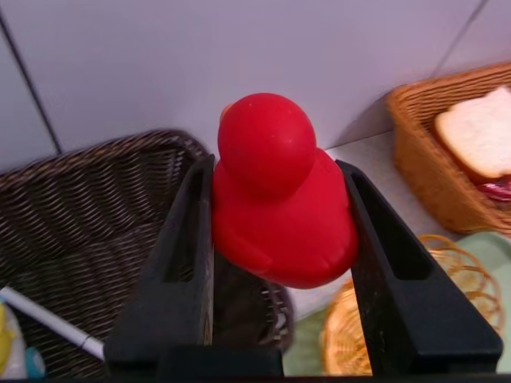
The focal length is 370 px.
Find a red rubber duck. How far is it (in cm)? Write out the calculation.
Position in the image: (284, 230)
Edge pixels: (284, 97), (284, 284)
Size in the image = 284 - 97 = 187 px
Physical size ~ 5.4 cm
Distance from the camera = focal length * physical size / size in the image = 370 * 5.4 / 187 = 10.7 cm
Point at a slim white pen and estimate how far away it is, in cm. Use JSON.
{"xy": [20, 302], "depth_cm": 28.9}
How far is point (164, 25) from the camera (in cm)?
23.9
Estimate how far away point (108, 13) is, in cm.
21.8
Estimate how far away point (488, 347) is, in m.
0.071
